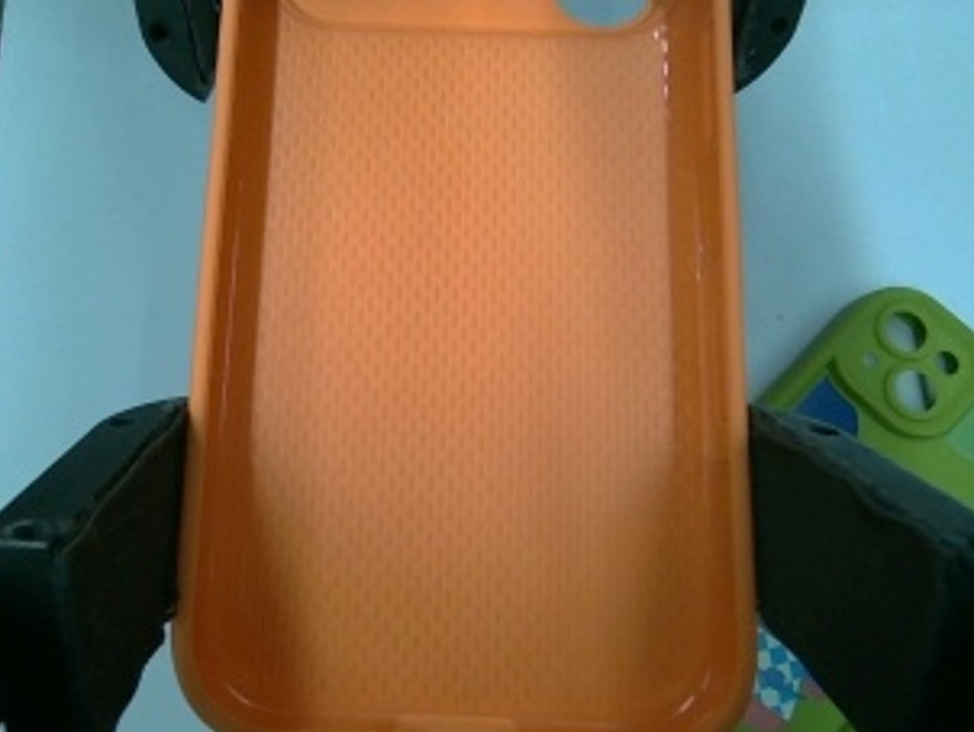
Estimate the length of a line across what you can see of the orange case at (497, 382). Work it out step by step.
Physical span ≈ 6.7 cm
Edge pixels: (195, 382), (743, 382)
Span in pixels = 743 - 195 = 548 px
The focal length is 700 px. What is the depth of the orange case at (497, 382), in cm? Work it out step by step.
Depth = focal length * physical span / span in pixels = 700 * 6.7 / 548 = 8.6 cm
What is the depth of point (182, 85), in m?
0.122
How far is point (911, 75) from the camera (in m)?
0.237
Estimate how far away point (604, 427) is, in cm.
9.1
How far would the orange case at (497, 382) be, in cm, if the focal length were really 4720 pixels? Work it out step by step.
Depth = focal length * physical span / span in pixels = 4720 * 6.7 / 548 = 57.7 cm
